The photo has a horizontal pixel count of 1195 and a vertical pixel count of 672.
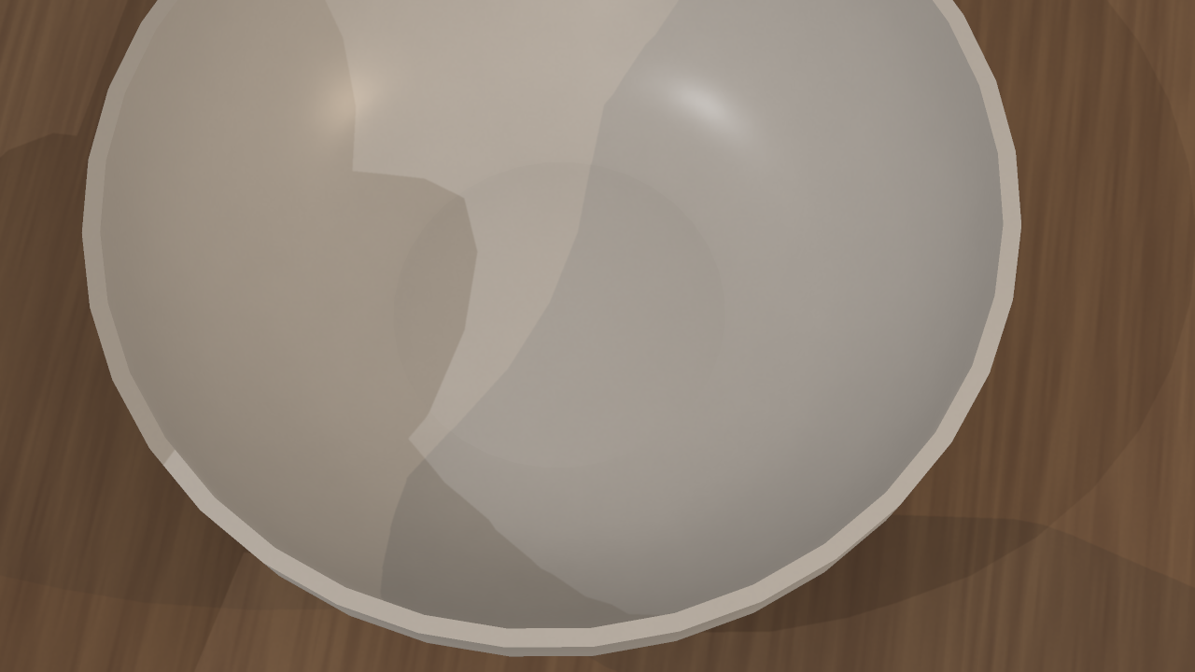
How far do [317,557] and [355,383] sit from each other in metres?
0.048

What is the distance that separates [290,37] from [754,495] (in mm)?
119

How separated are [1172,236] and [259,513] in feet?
0.591

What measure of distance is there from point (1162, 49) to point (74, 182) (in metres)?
0.213

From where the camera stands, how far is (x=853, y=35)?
430mm

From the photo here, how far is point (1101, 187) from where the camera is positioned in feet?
1.487

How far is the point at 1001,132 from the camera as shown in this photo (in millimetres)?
397

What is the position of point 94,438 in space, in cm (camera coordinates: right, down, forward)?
(-9.2, 1.9, 43.6)

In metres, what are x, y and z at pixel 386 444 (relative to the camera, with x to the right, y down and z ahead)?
(-0.038, 0.020, 0.429)

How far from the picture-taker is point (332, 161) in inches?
17.51

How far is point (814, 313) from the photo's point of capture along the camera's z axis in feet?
1.426

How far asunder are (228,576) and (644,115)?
0.117 meters

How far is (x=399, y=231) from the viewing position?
0.446 metres

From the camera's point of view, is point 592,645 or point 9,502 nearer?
point 592,645

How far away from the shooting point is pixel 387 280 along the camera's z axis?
0.443 metres

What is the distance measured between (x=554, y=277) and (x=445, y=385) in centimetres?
2.9

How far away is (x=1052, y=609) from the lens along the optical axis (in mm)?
422

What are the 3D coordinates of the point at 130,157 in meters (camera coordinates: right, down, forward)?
(-0.080, -0.031, 0.407)

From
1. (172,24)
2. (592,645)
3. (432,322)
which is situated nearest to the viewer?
(592,645)

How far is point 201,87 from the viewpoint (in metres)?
0.424

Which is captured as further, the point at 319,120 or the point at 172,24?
the point at 319,120

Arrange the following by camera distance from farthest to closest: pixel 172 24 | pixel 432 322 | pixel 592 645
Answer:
pixel 432 322, pixel 172 24, pixel 592 645
